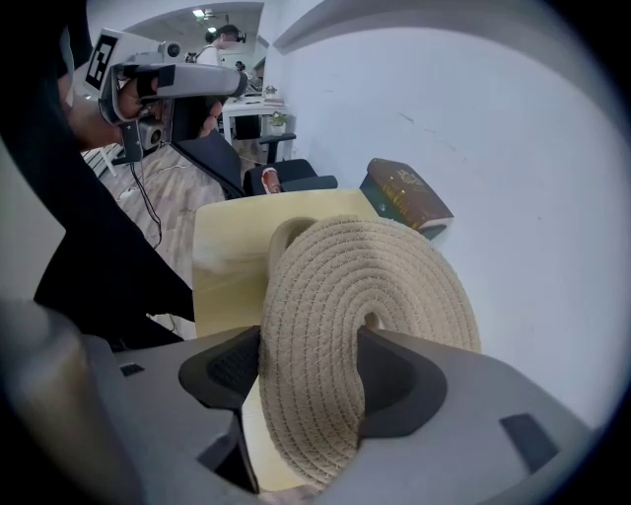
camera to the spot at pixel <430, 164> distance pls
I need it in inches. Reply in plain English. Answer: 13.0 inches, roughly.
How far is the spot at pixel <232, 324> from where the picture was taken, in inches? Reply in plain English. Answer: Close to 8.3 inches.
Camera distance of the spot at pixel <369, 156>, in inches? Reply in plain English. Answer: Estimated at 21.0 inches.
